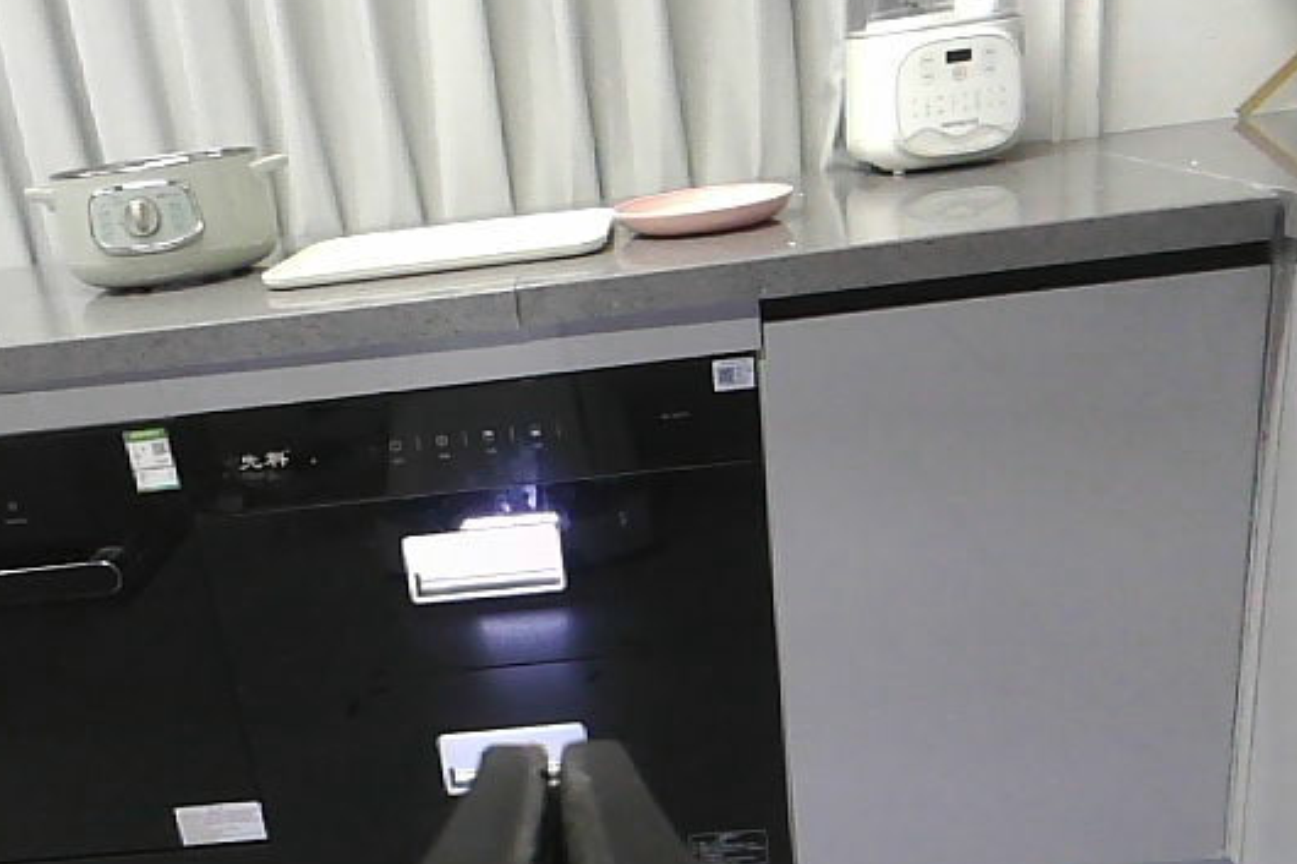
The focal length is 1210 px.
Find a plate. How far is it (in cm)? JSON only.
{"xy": [715, 206], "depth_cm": 138.1}
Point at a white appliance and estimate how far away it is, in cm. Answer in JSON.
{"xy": [933, 47], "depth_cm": 143.3}
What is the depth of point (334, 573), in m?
1.272
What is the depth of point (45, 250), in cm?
181.9
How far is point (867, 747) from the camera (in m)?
1.320
